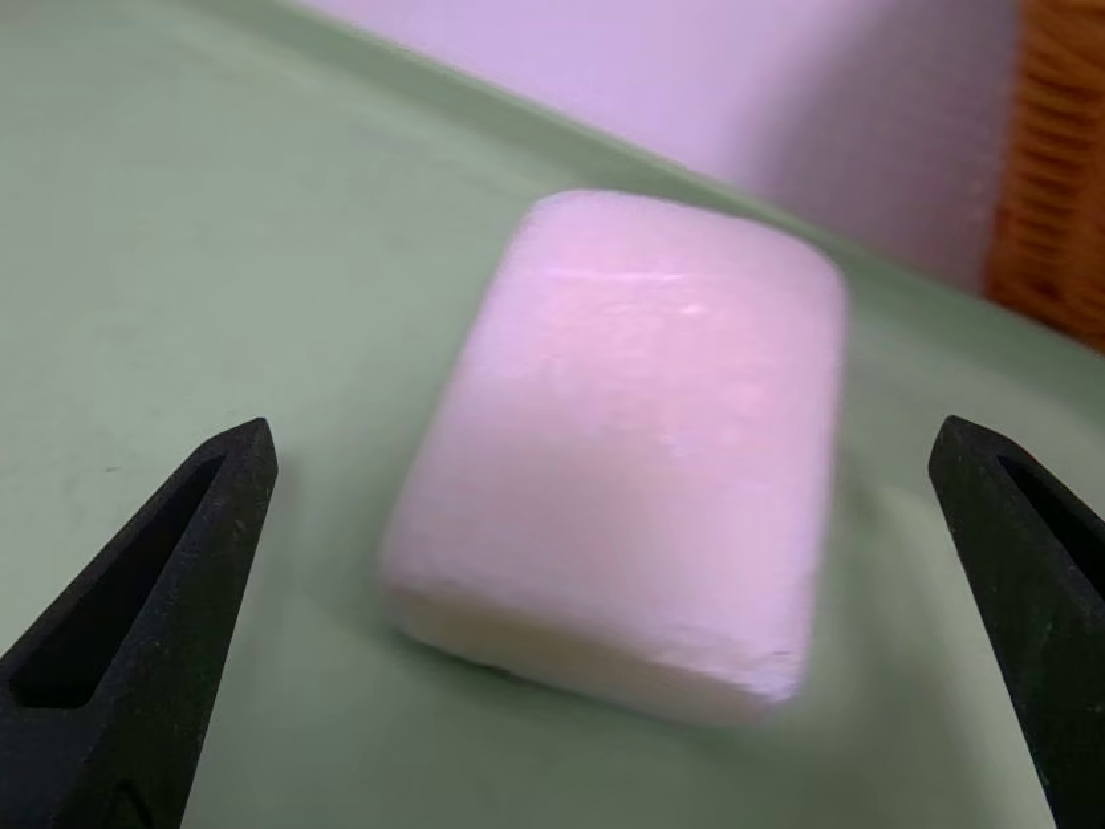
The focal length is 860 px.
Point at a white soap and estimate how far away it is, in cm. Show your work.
Pixel: (604, 541)
Opposite edges: (445, 392), (828, 505)
Span in the image = sqrt((828 - 445)^2 + (505 - 392)^2) = 399 px
Real span ≈ 5.9 cm
Distance = focal length * real span / span in the image = 860 * 5.9 / 399 = 12.7 cm
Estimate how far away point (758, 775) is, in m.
0.128
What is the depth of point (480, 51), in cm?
22.8
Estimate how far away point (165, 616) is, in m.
0.083
